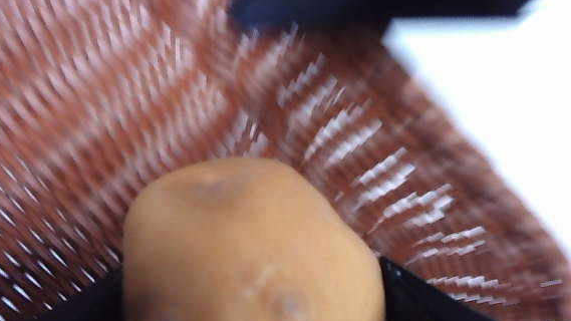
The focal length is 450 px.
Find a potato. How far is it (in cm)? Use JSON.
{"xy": [253, 292], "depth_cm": 9.1}
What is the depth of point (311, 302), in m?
0.09
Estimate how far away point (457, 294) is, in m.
0.21
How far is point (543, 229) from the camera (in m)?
0.19
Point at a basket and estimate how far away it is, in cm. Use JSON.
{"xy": [94, 71], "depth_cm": 19.9}
